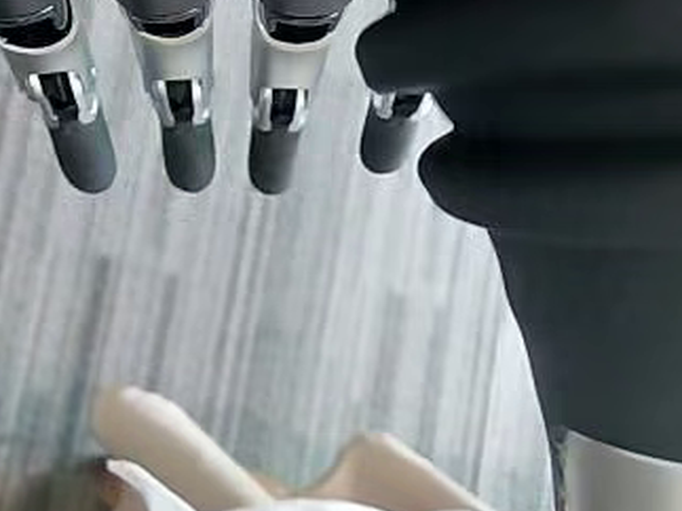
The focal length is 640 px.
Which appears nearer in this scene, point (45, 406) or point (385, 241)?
point (45, 406)

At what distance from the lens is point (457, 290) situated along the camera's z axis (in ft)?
2.733

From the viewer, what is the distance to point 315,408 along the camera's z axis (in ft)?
2.349

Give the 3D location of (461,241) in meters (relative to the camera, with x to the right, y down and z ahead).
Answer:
(0.149, -0.015, 0.842)

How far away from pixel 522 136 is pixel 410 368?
745 mm

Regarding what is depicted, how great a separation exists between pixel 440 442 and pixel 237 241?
36.0 cm

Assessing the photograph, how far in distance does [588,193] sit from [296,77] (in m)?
0.104

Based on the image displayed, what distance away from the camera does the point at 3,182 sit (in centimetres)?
55.7

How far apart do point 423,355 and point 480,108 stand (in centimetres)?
75.4

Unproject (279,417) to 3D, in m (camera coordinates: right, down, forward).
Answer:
(-0.068, 0.179, 0.691)

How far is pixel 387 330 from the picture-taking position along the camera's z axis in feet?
2.550

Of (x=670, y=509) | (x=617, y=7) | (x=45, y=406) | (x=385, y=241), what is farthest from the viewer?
(x=385, y=241)

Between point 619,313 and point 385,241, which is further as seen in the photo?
point 385,241

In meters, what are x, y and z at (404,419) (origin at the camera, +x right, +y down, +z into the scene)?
(0.076, 0.200, 0.778)

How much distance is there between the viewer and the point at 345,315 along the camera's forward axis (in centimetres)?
75.0

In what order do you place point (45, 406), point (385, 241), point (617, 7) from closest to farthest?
point (617, 7) < point (45, 406) < point (385, 241)

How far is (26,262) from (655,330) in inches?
23.18

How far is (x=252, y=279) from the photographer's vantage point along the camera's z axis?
2.267 feet

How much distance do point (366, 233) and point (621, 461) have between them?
702 mm

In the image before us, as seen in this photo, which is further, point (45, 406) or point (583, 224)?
point (45, 406)

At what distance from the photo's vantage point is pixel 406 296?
2.610ft

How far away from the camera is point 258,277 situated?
69.6 cm

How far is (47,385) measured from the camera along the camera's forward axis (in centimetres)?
55.9
